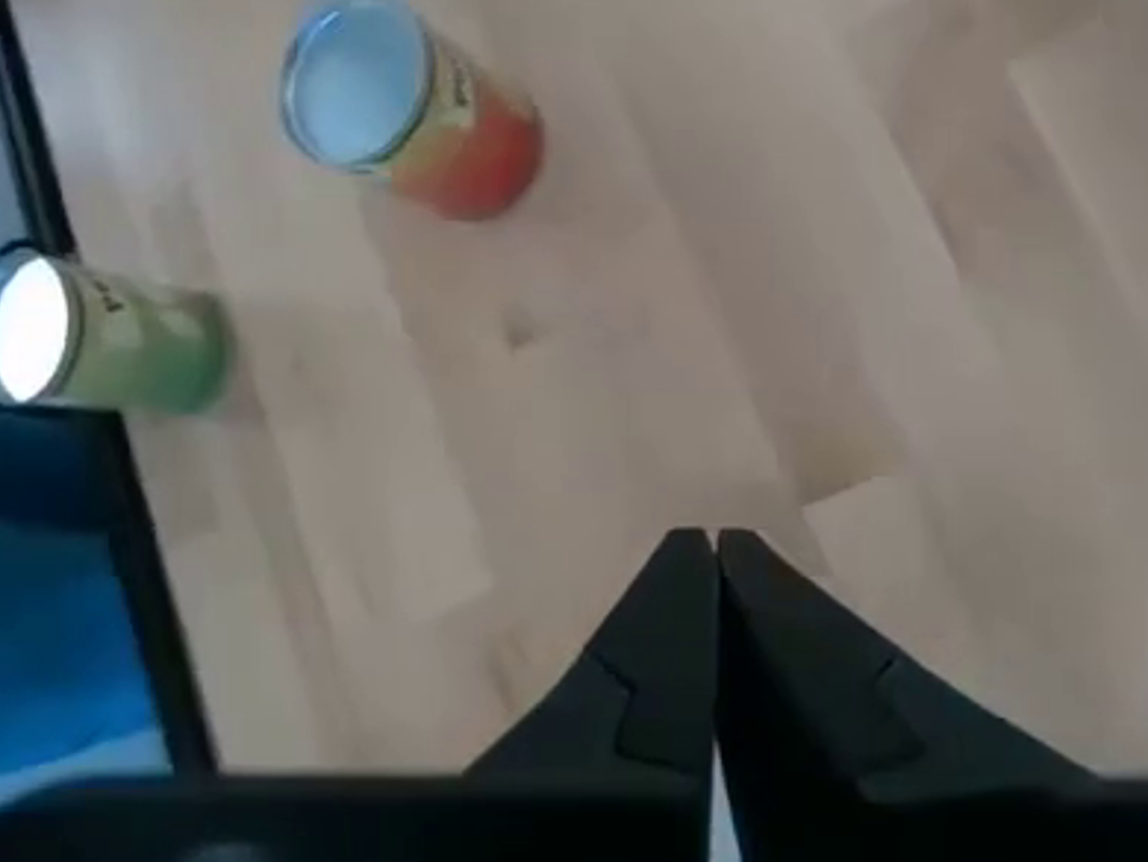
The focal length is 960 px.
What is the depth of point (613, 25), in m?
0.43
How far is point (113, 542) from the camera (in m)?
0.52
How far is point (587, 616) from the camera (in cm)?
41.6
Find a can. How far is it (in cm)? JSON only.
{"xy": [401, 116], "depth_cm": 35.5}
